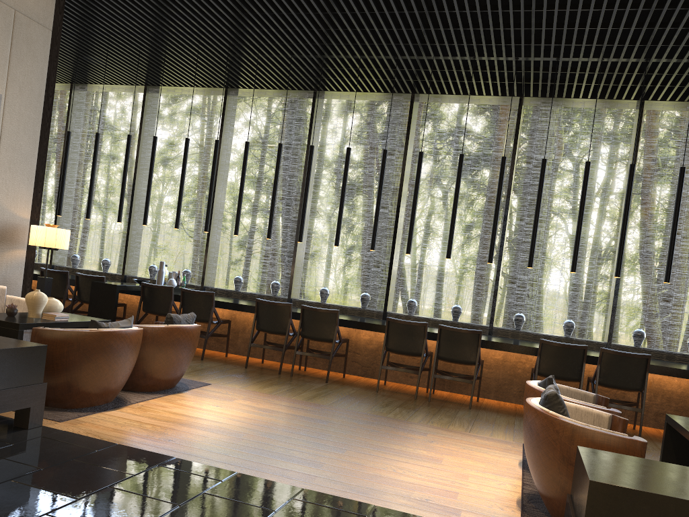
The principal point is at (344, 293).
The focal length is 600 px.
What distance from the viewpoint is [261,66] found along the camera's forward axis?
27.0ft

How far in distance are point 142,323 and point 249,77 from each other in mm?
3907

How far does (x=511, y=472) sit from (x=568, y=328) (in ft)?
14.3

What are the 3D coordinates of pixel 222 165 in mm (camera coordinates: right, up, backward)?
(-1952, 2043, -9520)

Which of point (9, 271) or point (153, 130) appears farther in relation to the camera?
point (153, 130)

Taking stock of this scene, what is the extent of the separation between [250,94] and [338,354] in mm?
4687

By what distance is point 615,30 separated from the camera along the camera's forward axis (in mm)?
6352

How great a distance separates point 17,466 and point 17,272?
386cm

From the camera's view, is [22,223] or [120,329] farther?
[22,223]

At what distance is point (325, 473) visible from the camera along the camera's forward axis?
11.6 feet

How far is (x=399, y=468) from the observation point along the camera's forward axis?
151 inches

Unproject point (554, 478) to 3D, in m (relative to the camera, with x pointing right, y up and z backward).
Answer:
(1.11, -0.98, -3.15)

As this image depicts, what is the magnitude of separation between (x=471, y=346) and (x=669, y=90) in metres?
4.34

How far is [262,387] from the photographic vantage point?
234 inches

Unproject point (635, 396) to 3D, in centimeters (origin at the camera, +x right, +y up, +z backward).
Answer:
(318, -113, -651)

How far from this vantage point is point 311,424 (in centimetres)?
469

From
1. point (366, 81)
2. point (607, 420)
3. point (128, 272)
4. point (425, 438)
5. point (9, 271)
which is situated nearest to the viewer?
point (607, 420)

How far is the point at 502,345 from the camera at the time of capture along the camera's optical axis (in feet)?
21.7

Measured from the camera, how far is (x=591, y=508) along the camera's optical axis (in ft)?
7.38

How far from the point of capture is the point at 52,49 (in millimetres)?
6338

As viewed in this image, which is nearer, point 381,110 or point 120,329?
point 120,329

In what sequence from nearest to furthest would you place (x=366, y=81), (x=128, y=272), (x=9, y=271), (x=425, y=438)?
(x=425, y=438) → (x=9, y=271) → (x=366, y=81) → (x=128, y=272)

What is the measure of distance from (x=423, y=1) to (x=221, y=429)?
440 cm
